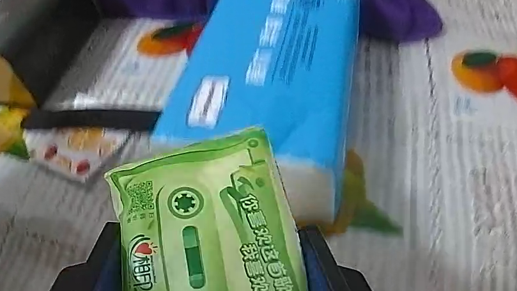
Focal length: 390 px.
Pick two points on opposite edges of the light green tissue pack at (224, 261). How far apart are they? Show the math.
True size ≈ 4.8 cm
Endpoints: (122, 278), (300, 250)
Size in the image = √((300 - 122)² + (278 - 250)²) = 180 px
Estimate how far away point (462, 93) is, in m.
0.229
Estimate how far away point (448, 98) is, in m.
0.229
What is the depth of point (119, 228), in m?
0.110
